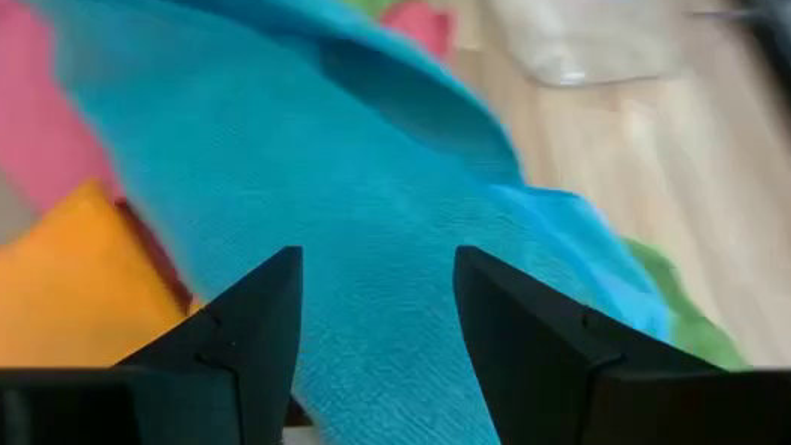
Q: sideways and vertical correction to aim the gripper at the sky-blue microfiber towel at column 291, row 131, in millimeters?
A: Left 28 millimeters / up 10 millimeters
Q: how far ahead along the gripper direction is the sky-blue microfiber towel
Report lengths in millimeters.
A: Roughly 76 millimeters
